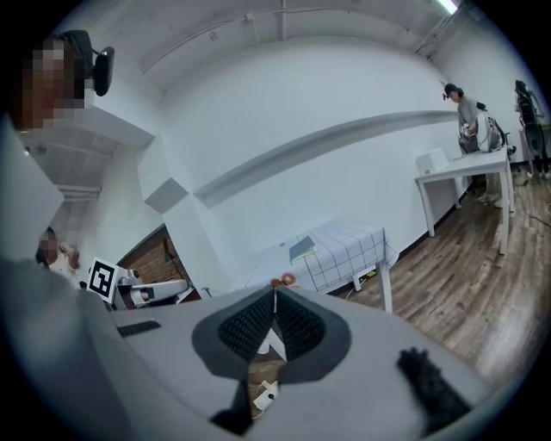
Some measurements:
Input: What depth does the camera see point 355,191 at, in mm? Use a full sentence.
Output: Along the camera's viewing axis, point 355,191 is 1051 mm out.
Input: Would the notebook at 301,249 be farther from the viewpoint than point 234,207?
Output: Nope
Input: If I'm looking through this camera, how far away is point 350,281, in mm? Use a full sentence.
Output: The depth of point 350,281 is 1152 mm.
Input: Depth of point 362,139 from the viewer, in mm? Use a full sentence.
Output: Relative to the camera, point 362,139 sits at a depth of 991 mm.
Input: Estimate how far from the lens point 164,224 is. Use mm. Use a full sentence.
Output: Relative to the camera, point 164,224 sits at a depth of 1062 mm.
